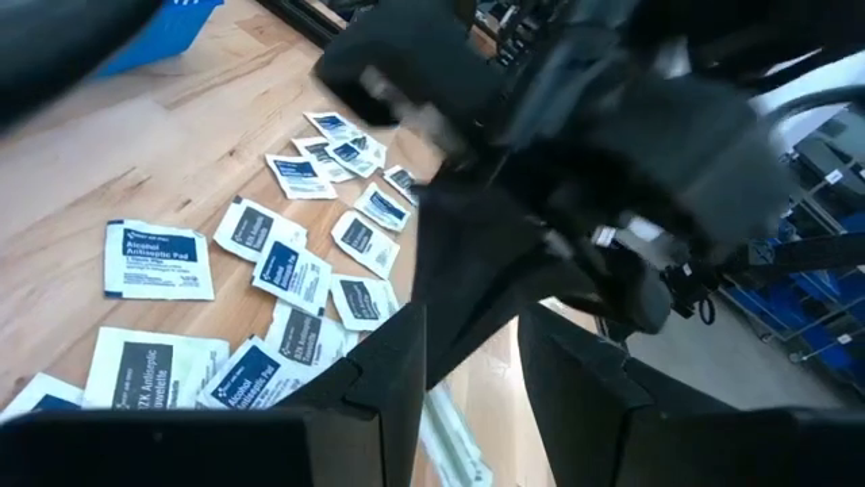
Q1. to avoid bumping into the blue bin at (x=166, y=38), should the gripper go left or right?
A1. Right

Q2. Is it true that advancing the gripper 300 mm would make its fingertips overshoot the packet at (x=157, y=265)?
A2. Yes

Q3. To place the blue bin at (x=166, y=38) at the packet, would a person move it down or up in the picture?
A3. Down

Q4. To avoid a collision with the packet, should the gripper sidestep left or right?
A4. Right

